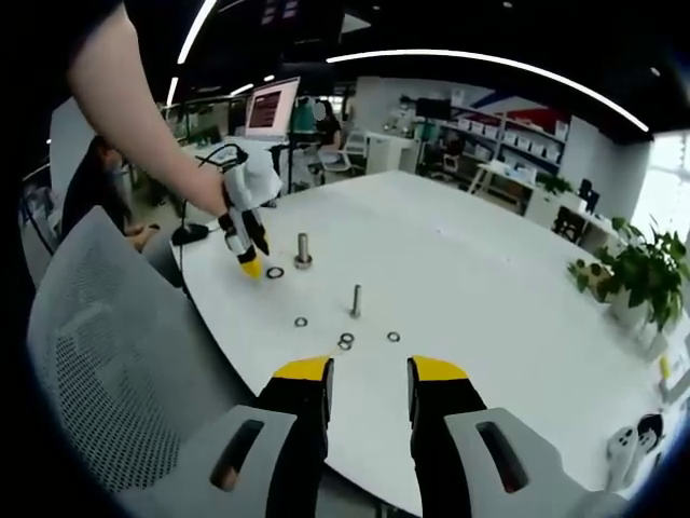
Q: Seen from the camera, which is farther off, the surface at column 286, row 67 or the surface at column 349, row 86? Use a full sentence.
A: Of the surface at column 286, row 67 and the surface at column 349, row 86, the one farther from the camera is the surface at column 349, row 86.
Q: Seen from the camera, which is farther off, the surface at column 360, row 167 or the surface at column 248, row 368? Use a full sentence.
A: Of the surface at column 360, row 167 and the surface at column 248, row 368, the one farther from the camera is the surface at column 360, row 167.
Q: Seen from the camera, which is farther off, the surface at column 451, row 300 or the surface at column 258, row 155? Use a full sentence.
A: Of the surface at column 451, row 300 and the surface at column 258, row 155, the one farther from the camera is the surface at column 451, row 300.
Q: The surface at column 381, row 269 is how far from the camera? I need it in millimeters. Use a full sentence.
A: The surface at column 381, row 269 sits 452 mm from the camera.
